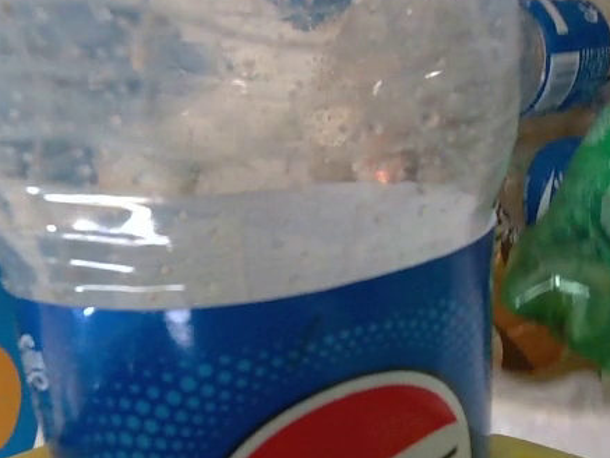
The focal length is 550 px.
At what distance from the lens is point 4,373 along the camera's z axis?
2.333ft

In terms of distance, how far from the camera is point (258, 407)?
0.048 m

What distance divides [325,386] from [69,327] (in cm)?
2.4

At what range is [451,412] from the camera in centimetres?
5.8

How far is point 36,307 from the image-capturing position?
52mm

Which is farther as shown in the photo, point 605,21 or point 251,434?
point 605,21

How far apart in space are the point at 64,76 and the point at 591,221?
0.616ft

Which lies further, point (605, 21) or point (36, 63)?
point (605, 21)

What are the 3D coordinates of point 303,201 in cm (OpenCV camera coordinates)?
(0.0, -0.3, 5.3)

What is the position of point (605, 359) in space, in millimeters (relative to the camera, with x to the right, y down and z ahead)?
(102, 44, 182)

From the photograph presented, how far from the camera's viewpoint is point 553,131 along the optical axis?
1.008 ft

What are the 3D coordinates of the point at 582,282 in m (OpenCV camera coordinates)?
(0.098, 0.019, 0.192)

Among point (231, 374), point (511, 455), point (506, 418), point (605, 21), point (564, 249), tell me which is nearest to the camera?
point (231, 374)

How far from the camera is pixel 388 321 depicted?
52mm

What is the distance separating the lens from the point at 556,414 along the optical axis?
15.4 centimetres

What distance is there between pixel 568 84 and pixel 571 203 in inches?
4.38

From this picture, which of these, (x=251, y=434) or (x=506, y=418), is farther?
(x=506, y=418)

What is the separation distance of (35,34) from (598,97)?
1.039ft

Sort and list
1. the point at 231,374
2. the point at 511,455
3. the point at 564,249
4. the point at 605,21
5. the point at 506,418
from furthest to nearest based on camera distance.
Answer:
the point at 605,21, the point at 564,249, the point at 506,418, the point at 511,455, the point at 231,374

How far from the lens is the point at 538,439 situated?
16.2 cm

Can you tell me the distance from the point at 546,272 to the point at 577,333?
25mm

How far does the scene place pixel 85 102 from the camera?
5.7 centimetres

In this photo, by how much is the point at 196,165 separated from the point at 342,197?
0.015m
